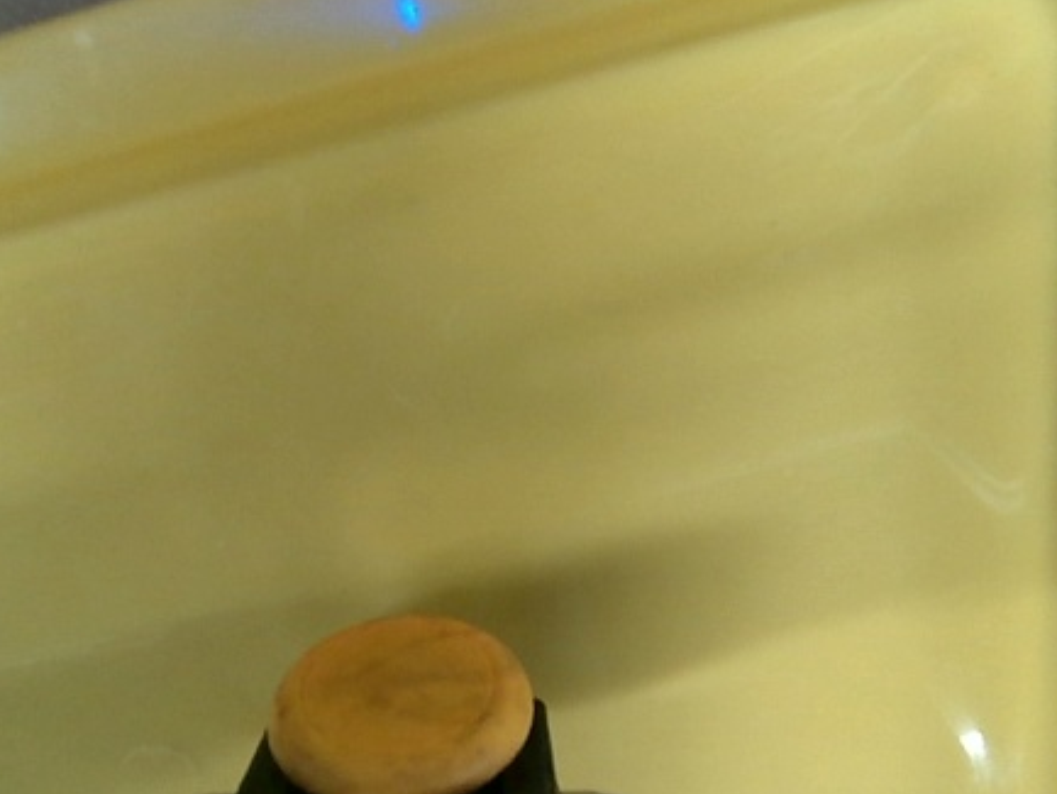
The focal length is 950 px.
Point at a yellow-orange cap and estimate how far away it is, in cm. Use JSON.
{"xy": [406, 709], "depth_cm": 13.3}
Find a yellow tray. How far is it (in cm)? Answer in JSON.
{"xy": [711, 379], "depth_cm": 15.1}
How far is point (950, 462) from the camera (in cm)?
15.8
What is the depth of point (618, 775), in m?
0.19
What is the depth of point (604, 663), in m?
0.18
